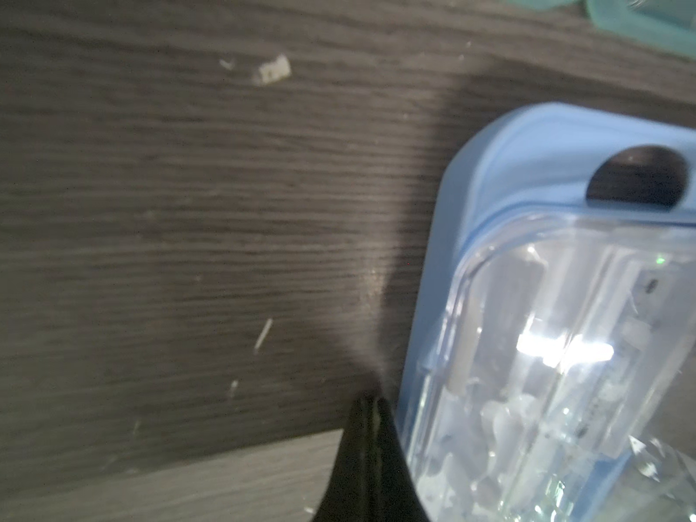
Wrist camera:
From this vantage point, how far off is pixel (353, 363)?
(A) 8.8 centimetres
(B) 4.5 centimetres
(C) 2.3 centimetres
A
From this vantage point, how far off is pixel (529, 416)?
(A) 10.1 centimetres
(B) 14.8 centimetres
A
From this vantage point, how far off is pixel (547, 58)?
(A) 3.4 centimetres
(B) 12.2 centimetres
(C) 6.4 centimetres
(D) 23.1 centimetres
C
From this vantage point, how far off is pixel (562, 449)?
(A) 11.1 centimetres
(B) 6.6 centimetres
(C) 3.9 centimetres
A
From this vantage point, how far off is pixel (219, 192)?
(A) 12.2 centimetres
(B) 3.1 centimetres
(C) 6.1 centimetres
C
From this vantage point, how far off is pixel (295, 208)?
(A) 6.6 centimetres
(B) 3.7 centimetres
A
